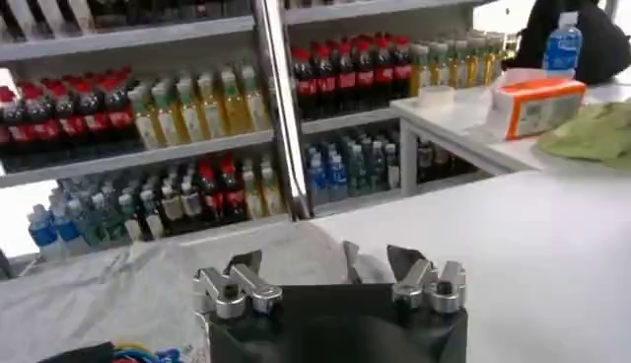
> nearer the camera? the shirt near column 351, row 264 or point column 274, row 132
the shirt near column 351, row 264
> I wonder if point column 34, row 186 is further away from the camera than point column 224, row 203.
yes
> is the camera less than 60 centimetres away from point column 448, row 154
no
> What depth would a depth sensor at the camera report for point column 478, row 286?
approx. 30.5 centimetres
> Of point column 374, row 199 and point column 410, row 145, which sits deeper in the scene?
point column 374, row 199
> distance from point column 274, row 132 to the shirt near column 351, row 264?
approx. 84.6 centimetres
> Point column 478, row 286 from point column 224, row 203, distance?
approx. 103.5 centimetres
